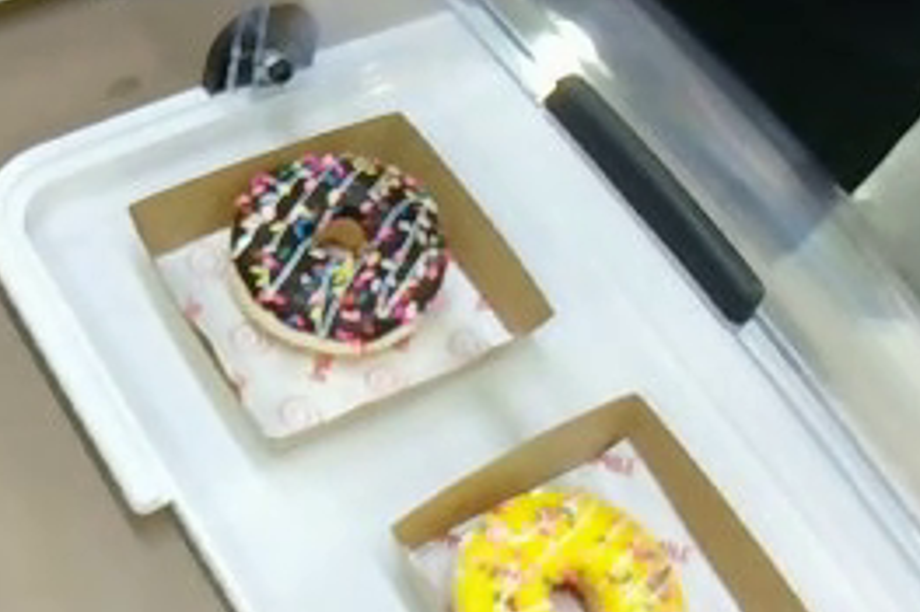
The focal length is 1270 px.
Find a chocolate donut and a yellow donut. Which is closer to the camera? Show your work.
Chocolate donut: at (334, 243), depth ≈ 52.9 cm
Yellow donut: at (543, 547), depth ≈ 46.7 cm
Comparison: 46.7 < 52.9
Closer to the camera: yellow donut
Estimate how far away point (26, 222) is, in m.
0.533
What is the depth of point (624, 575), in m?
0.466
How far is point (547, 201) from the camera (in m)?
0.593
